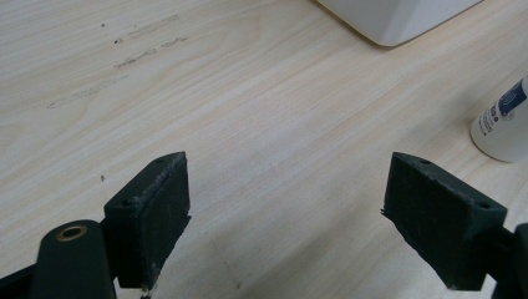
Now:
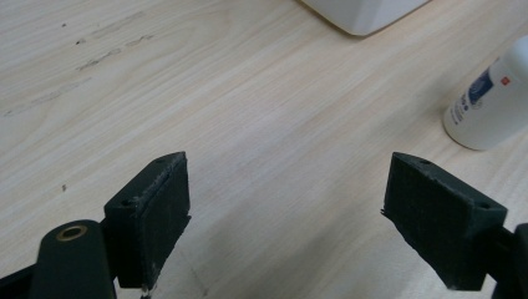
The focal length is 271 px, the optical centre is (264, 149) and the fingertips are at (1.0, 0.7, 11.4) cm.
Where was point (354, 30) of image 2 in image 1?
[382, 41]
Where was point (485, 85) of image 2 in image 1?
[517, 97]
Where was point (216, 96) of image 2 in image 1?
[248, 98]
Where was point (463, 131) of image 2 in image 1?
[492, 142]
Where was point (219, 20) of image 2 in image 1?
[251, 26]
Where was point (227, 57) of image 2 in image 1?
[258, 62]
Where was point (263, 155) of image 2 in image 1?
[294, 156]
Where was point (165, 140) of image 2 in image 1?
[198, 137]
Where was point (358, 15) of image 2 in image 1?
[387, 26]
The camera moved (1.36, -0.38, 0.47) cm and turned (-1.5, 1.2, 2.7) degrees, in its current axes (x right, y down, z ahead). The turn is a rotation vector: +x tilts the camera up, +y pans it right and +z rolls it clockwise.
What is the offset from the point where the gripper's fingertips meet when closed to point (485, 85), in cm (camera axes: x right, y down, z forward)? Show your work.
Match in image 1: (517, 97)
Lens distortion: small
Corrected for the turn = (517, 97) rotated by (1.5, -1.2, -2.7) degrees = (505, 79)
Shift in x = 505 − 485 = 20 px
Pixels from centre = 505 − 264 = 241 px
Depth = (focal length × move right − pixels from centre × move ahead) / shift = (271 × 1.36 − 241 × 0.47) / 20 = (368.56 − 113.27) / 20 = 255.29 / 20 = 12.8 cm
Right of the camera = (x − centre x) × depth / focal length = (485 − 264) × 12.8 / 271 = 10.4 cm
Down from the camera = (y − centre y) × depth / focal length = (85 − 149) × 12.8 / 271 = -3.0 cm
From the fingertips = (right, down, depth) − fingertips = (10.4, -3.0, 12.8) − (1.0, 0.7, 11.4) = (9.4, -3.7, 1.4) cm
Between the fingers? no
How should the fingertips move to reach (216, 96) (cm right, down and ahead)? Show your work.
Match in image 1: (248, 98)
Lens distortion: small
Corrected for the turn = (248, 98) rotated by (1.5, -1.2, -2.7) degrees = (240, 91)
Shift in x = 240 − 216 = 24 px
Pixels from centre = 240 − 264 = -24 px
Depth = (focal length × move right − pixels from centre × move ahead) / shift = (271 × 1.36 − (-24) × 0.47) / 24 = (368.56 − (-11.28)) / 24 = 379.84 / 24 = 15.8 cm
Right of the camera = (x − centre x) × depth / focal length = (216 − 264) × 15.8 / 271 = -2.8 cm
Down from the camera = (y − centre y) × depth / focal length = (96 − 149) × 15.8 / 271 = -3.1 cm
From the fingertips = (right, down, depth) − fingertips = (-2.8, -3.1, 15.8) − (1.0, 0.7, 11.4) = (-3.8, -3.8, 4.4) cm
Between the fingers? no
